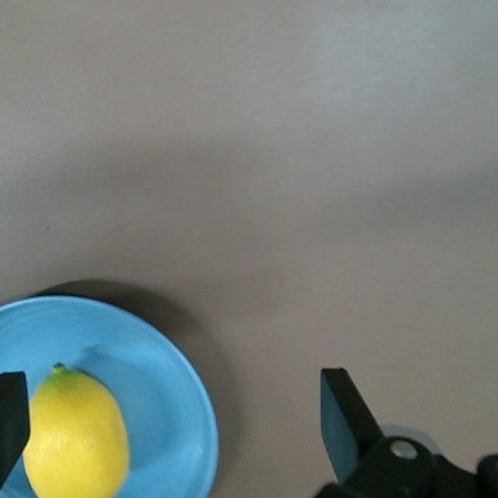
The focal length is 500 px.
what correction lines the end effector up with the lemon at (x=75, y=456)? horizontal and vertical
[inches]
2.7 inches to the left, 4.5 inches down

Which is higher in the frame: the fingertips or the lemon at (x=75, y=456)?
the fingertips

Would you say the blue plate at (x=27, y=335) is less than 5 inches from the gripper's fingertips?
no

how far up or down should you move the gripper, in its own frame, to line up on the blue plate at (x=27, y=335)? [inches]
2.2 inches down

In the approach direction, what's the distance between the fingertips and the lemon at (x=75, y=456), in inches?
5.0 inches

